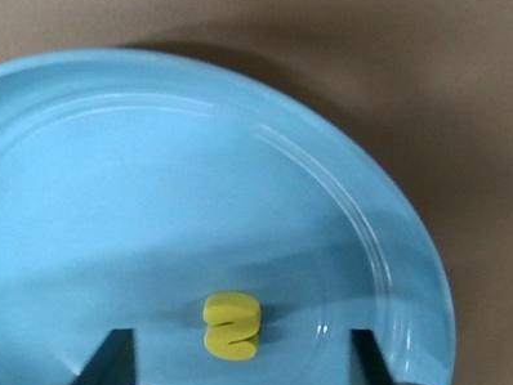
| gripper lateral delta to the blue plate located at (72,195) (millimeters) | left 56 |
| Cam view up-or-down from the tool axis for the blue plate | up |
